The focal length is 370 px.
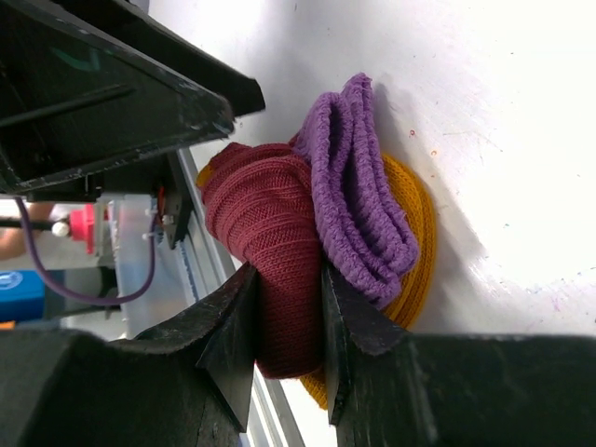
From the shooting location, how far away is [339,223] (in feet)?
0.378

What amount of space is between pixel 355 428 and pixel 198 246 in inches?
11.08

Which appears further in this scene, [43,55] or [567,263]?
[43,55]

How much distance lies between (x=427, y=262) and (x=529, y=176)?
0.127ft

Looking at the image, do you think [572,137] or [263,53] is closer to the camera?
[572,137]

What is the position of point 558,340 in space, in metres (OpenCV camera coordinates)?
(0.023, 0.011, 0.034)

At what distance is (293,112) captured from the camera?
183 mm

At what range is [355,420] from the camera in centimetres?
6.1

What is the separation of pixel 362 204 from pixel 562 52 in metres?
0.064

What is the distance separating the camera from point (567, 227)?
0.277 feet

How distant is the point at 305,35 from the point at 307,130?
0.209 feet

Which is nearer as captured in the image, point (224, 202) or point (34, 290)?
point (224, 202)

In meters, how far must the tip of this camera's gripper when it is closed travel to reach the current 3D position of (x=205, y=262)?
0.179

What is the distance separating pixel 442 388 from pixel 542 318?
0.076 meters

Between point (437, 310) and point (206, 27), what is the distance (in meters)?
0.280

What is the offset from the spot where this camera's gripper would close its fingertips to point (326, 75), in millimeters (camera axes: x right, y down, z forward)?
(14, -82, 10)

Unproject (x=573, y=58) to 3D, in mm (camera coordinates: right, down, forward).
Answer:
(60, -37, 82)

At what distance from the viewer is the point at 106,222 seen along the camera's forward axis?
1.245 meters

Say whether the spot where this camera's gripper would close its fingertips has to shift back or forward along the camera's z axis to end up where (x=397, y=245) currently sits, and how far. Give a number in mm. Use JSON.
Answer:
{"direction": "back", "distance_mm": 38}

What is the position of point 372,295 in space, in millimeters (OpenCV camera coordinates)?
(20, 22, 108)

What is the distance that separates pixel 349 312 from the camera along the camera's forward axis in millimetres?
89

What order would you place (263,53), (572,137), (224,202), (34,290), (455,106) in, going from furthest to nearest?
(34,290) → (263,53) → (224,202) → (455,106) → (572,137)

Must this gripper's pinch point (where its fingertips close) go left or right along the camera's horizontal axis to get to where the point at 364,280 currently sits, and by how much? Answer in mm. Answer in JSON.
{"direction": "right", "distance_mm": 23}

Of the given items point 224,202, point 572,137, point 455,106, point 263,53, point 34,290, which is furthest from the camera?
point 34,290

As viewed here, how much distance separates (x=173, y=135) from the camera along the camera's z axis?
128mm

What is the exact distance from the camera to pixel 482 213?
102 mm

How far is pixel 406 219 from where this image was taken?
0.386 feet
